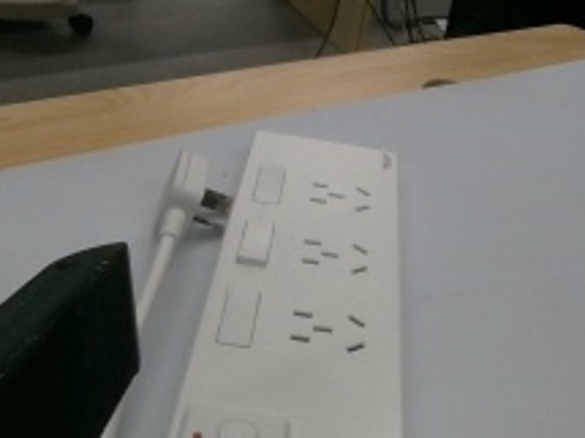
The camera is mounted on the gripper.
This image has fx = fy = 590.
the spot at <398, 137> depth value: 40.2 centimeters
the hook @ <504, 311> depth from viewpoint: No hook visible
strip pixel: <303, 316>
